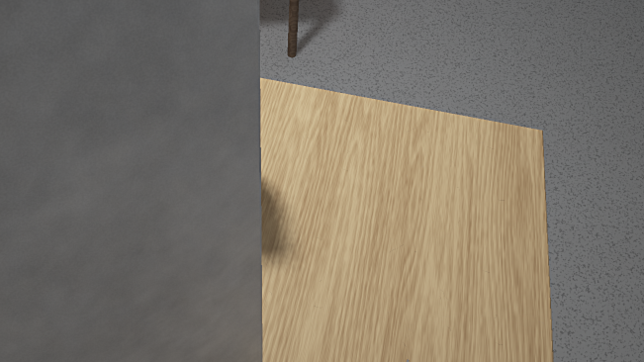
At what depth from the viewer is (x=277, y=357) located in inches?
26.42

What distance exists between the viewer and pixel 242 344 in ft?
1.720

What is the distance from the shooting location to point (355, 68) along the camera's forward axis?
1.926 metres

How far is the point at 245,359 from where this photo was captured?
55.2 cm

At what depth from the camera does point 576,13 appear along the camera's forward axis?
7.204ft

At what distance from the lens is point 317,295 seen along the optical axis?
72.2cm

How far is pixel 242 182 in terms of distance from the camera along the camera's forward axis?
0.361m
